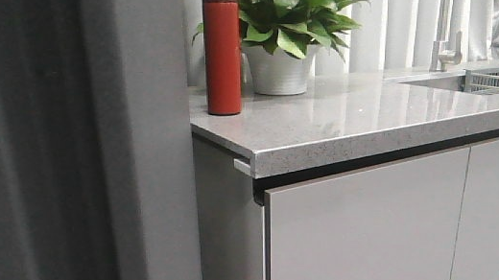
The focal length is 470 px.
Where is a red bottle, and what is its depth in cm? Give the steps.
Pixel: (221, 50)
Edge pixels: (205, 52), (240, 50)
Span in the image = √((240 − 205)² + (52 − 50)²) = 35 px
Physical span ≈ 7.1 cm
Distance = focal length × physical span ÷ span in the image = 470 × 7.1 ÷ 35 = 95.3 cm
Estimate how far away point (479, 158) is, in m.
1.02
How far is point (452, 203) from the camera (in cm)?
99.6
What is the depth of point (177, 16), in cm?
22.6
